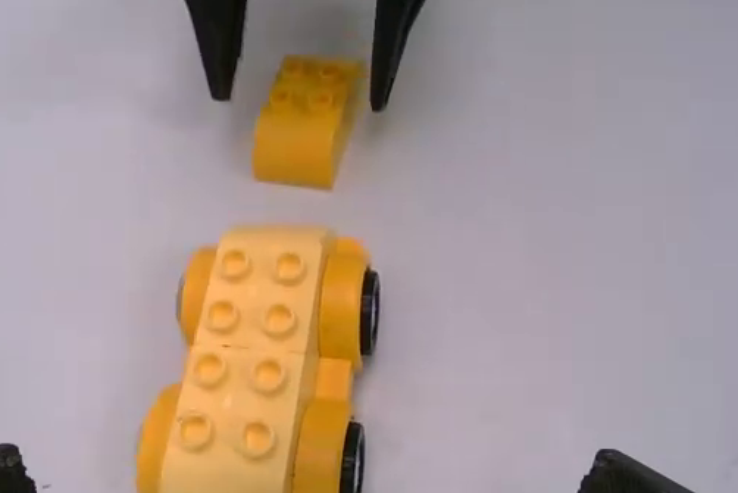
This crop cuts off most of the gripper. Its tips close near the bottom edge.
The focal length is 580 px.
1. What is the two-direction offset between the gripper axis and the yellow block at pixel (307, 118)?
0.002 m to the right; 0.029 m up
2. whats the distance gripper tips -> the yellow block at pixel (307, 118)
~0.153 m
